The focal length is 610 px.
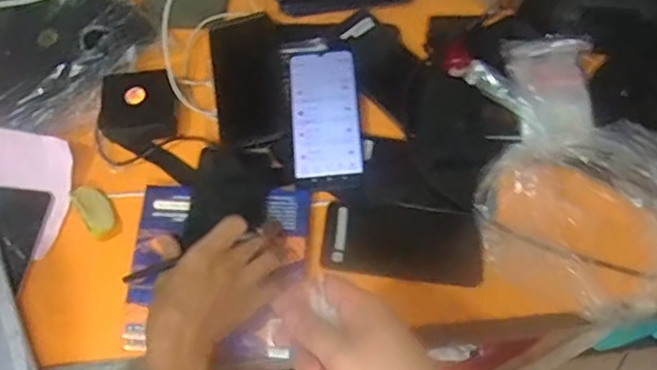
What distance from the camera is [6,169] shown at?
673 mm

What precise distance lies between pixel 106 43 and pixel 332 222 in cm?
32.8

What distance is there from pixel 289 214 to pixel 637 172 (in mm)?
349

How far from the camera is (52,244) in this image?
0.642m

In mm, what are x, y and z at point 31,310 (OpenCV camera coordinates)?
(-304, 128, 625)

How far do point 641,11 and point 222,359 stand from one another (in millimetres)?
617

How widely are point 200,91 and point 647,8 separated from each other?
21.11 inches

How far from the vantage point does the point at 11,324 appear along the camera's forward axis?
594 mm

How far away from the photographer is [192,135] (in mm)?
691

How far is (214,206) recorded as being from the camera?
2.196 ft

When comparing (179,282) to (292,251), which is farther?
(292,251)

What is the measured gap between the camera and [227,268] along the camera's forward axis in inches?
21.31

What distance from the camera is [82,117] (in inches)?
27.03

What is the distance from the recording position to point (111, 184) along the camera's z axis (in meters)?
0.680

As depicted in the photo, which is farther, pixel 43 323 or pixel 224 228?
pixel 43 323

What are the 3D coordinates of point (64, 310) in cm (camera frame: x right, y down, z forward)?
(-27.4, 13.0, 63.4)

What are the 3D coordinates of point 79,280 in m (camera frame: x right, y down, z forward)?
(-0.262, 0.100, 0.644)

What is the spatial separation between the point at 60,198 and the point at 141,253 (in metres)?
0.117

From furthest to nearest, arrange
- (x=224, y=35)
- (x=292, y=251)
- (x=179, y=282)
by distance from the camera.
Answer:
(x=224, y=35)
(x=292, y=251)
(x=179, y=282)

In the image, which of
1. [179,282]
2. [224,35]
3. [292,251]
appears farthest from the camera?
[224,35]

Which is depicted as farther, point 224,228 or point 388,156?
point 388,156

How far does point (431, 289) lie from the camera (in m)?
0.619

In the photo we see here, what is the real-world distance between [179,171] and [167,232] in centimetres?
8.1
